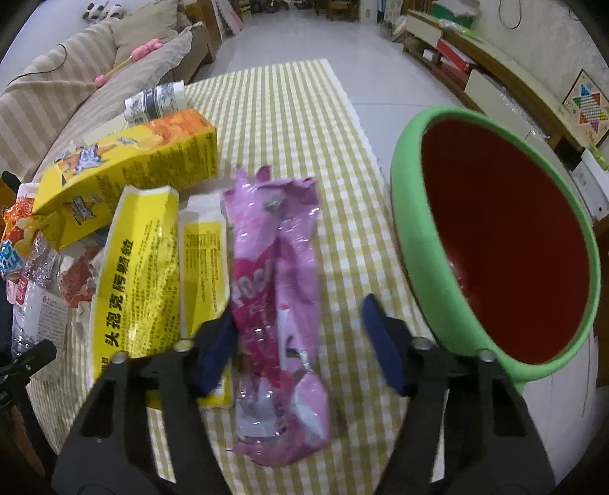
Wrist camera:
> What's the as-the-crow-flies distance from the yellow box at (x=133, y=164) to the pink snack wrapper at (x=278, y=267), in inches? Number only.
4
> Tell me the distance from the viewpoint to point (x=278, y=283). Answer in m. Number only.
0.10
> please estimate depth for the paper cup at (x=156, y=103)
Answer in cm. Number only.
20
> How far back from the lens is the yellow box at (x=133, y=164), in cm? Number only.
10
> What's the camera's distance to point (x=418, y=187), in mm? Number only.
116
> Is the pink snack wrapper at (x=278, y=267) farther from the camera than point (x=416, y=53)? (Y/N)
N
